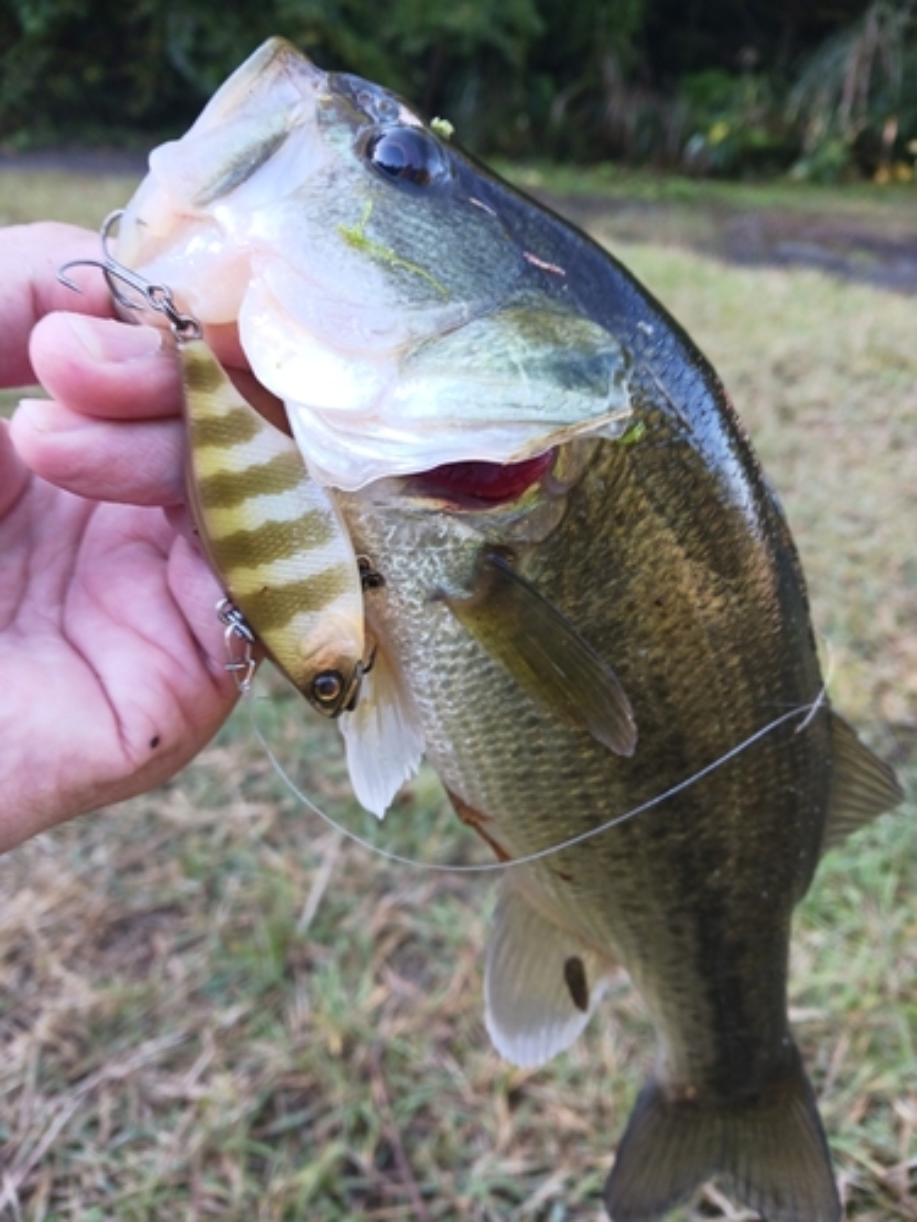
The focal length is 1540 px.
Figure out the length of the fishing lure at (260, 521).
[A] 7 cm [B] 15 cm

[A]

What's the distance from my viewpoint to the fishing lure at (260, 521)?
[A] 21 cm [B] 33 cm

[A]

